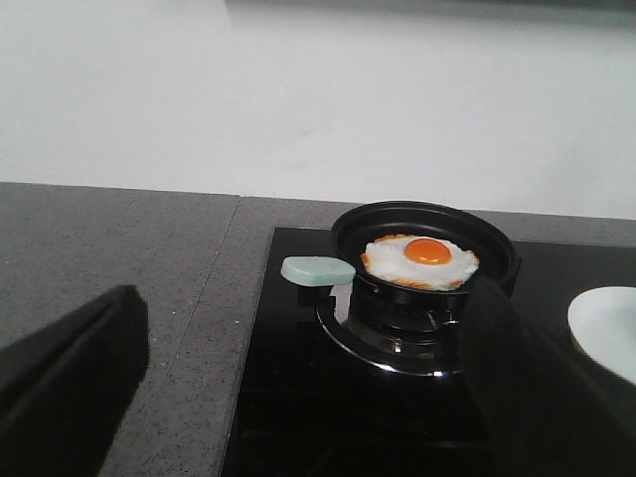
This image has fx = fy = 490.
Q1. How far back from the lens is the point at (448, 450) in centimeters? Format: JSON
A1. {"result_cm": 34.6}

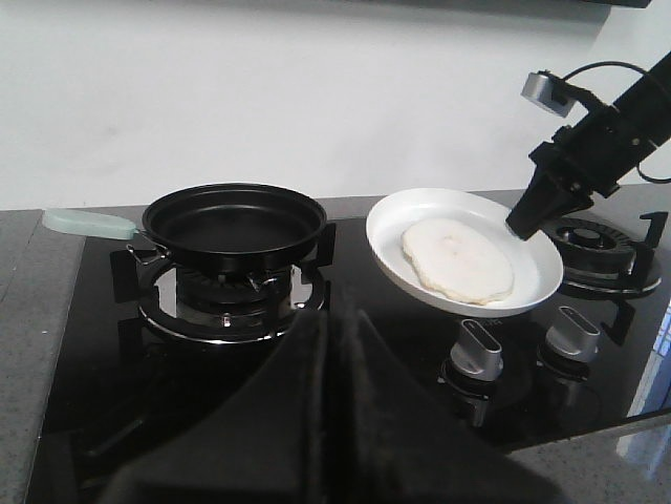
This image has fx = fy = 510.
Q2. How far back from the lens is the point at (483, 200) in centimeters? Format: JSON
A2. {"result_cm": 55.4}

